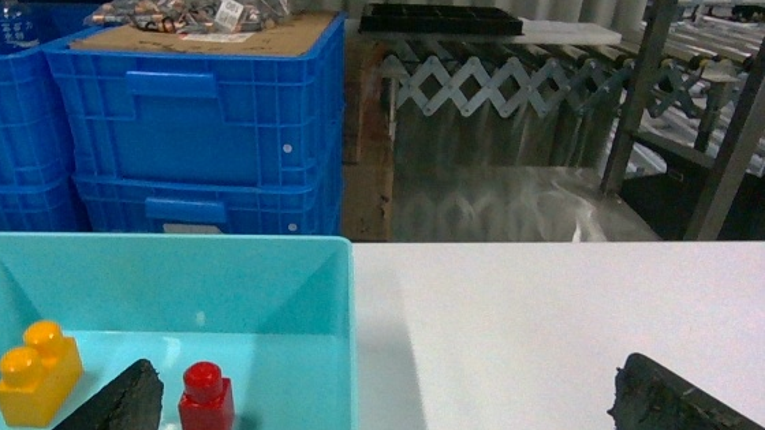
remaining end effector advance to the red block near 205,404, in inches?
Projected onto the approach axis, the distance from the fingertips to the red block near 205,404 comes to 7.5 inches.

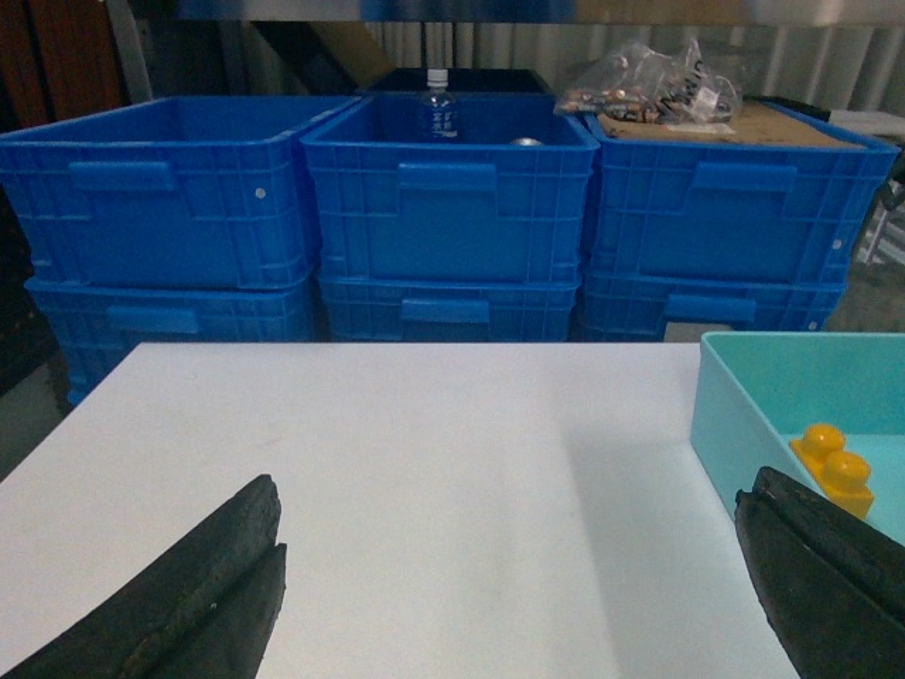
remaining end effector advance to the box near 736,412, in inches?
Projected onto the approach axis, the distance from the fingertips to the box near 736,412 comes to 9.8 inches.

